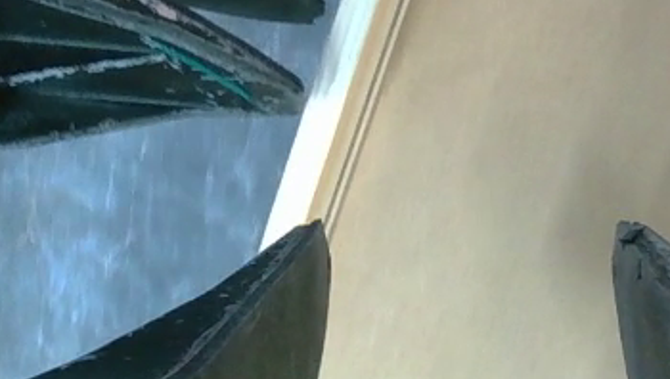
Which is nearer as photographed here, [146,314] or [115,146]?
[146,314]

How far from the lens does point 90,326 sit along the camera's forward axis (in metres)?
0.38

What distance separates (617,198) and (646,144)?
1.3 centimetres

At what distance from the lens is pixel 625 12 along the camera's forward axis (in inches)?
6.56

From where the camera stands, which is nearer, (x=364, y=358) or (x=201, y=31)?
(x=201, y=31)

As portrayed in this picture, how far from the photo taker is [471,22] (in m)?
0.20

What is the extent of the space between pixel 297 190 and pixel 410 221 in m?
0.04

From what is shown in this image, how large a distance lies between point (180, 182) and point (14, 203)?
0.16 meters

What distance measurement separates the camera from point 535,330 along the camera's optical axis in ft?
0.59

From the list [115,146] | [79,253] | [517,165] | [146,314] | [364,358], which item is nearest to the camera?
[517,165]

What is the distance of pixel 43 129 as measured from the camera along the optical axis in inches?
8.67

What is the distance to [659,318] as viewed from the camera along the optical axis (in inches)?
4.28

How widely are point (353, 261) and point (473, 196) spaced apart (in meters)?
0.05

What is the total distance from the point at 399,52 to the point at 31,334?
28.5 centimetres

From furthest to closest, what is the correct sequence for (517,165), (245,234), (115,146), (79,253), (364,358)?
(79,253) → (115,146) → (245,234) → (364,358) → (517,165)

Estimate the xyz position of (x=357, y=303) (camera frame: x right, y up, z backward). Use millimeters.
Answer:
(7, -31, -228)

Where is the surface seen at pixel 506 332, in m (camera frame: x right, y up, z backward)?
(0.039, -0.033, -0.187)

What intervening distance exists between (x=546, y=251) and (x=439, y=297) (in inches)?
1.36

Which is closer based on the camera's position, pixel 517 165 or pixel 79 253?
pixel 517 165

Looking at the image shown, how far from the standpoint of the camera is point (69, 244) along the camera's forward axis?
397mm

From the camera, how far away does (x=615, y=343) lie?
6.55 inches

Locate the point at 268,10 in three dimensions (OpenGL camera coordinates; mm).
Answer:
(-17, 48, -224)

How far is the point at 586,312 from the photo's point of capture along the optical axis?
0.17 m
